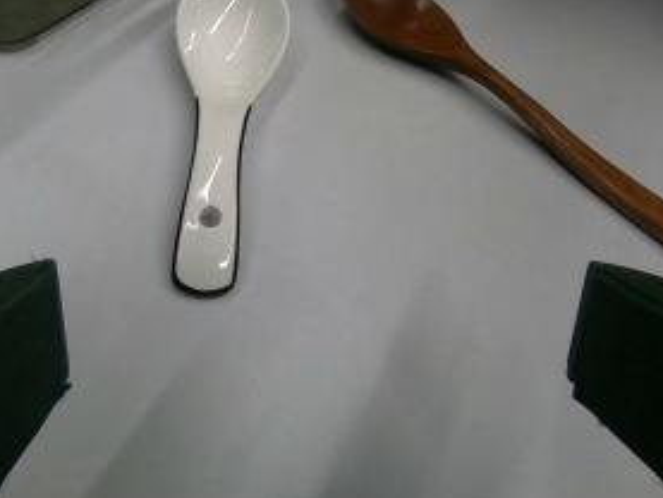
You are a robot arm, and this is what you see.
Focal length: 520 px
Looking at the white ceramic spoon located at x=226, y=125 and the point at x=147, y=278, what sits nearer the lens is the point at x=147, y=278.
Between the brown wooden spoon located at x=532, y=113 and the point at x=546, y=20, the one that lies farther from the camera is the point at x=546, y=20.
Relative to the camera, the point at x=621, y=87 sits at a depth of 9.7 inches.
